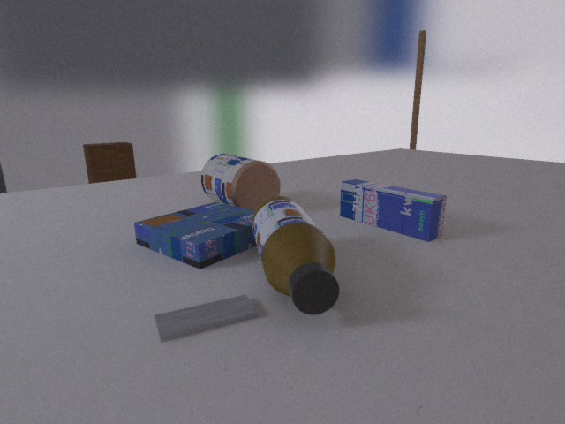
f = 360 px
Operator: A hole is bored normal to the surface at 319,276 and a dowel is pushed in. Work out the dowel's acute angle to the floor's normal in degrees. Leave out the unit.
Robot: 90
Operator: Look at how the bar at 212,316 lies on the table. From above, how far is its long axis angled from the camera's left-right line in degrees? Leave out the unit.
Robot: 25
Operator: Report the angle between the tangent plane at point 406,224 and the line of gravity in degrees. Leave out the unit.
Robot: 0
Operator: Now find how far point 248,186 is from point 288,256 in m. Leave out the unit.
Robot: 0.229
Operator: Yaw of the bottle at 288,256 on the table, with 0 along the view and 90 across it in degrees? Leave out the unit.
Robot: 9
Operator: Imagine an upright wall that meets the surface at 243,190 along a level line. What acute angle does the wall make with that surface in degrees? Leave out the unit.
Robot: 0
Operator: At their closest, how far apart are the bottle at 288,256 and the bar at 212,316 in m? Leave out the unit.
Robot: 0.018
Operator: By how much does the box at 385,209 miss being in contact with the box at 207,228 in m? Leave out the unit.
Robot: 0.111
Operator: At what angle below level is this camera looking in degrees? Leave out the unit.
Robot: 16
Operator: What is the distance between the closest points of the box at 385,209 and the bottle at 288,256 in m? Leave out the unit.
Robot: 0.107
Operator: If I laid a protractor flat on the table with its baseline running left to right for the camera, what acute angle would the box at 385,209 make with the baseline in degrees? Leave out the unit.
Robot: 52
